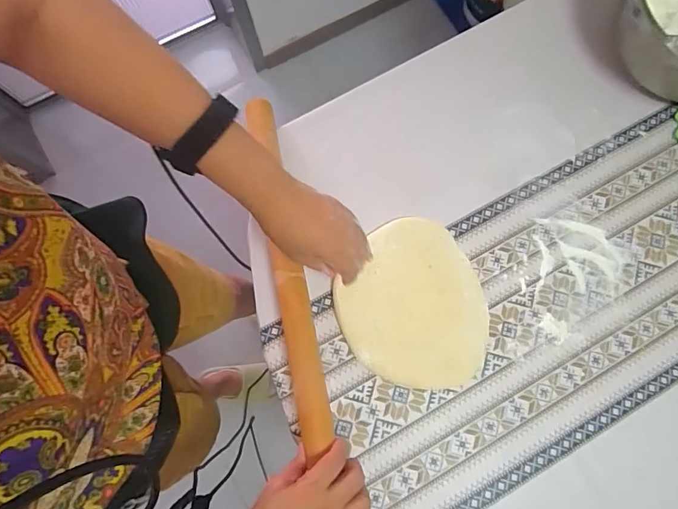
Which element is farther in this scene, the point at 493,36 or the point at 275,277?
the point at 493,36

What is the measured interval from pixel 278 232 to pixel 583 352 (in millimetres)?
391

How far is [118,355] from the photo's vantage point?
0.319 metres

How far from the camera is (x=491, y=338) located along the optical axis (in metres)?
0.504

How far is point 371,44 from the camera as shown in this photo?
1526mm

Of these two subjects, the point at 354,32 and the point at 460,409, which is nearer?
the point at 460,409

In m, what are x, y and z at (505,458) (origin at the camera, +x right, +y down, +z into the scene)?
(0.190, 0.232, 0.476)

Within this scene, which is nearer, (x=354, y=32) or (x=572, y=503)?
(x=572, y=503)

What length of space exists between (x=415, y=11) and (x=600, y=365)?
4.616 ft

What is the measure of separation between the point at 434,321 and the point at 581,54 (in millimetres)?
413

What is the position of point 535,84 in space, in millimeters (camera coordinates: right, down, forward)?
(267, -230, 564)

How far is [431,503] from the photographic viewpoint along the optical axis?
472 mm

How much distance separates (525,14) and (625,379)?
490 millimetres

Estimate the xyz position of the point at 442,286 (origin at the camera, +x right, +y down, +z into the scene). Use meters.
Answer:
(0.125, 0.038, 0.508)

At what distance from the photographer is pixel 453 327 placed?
0.496m

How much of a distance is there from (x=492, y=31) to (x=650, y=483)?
0.687m

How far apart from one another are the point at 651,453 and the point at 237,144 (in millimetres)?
732

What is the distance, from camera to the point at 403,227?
524 mm

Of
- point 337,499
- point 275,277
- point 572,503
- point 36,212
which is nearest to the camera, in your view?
point 36,212

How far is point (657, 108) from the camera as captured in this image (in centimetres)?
55.6

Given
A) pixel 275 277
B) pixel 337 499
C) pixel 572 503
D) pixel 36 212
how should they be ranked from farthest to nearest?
pixel 572 503, pixel 275 277, pixel 337 499, pixel 36 212

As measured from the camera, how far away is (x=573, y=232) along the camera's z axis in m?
0.526

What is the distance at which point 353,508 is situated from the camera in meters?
0.398
